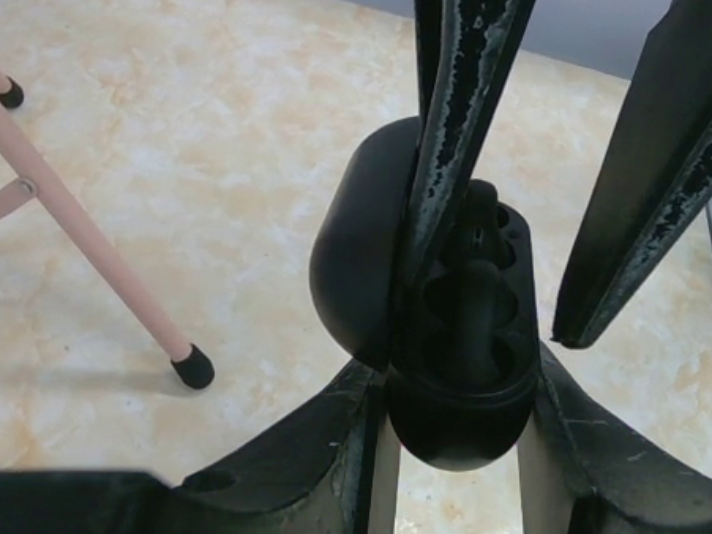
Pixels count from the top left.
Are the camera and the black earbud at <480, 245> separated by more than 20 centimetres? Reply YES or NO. NO
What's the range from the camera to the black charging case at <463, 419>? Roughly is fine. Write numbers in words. ten centimetres
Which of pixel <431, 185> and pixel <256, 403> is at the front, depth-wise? pixel <431, 185>
